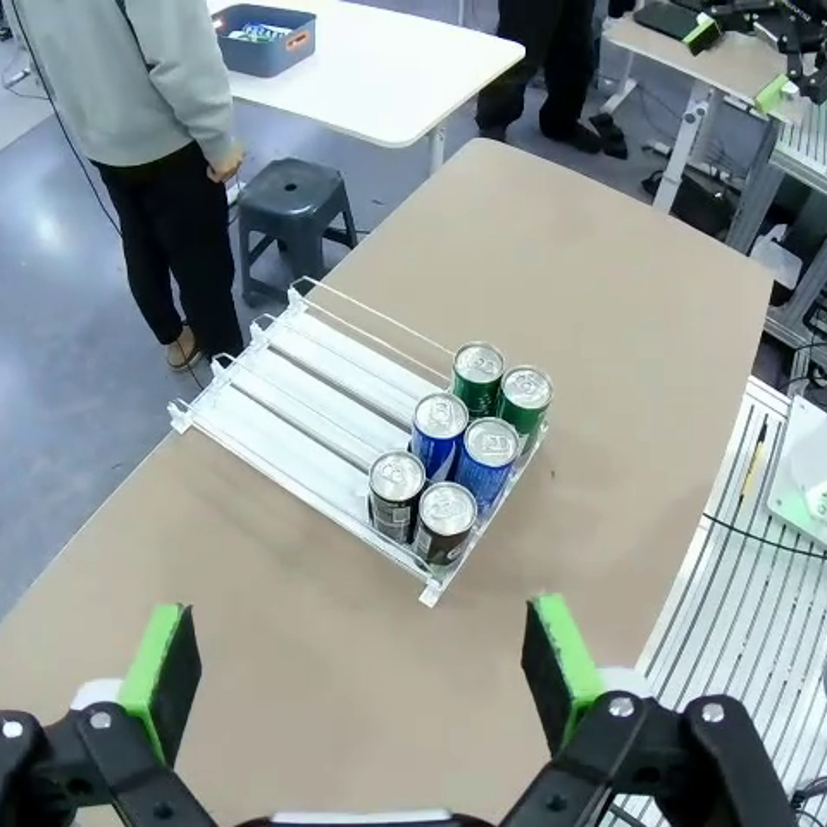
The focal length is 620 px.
[request] dist the green can located at x=476, y=369 to the black can located at x=397, y=478 in centimetres? Tell me briefly.
[reply] Looks like 13.7 cm.
[request] I'm wondering whether the black can located at x=397, y=478 is less wide than 6 cm.
[reply] Yes.
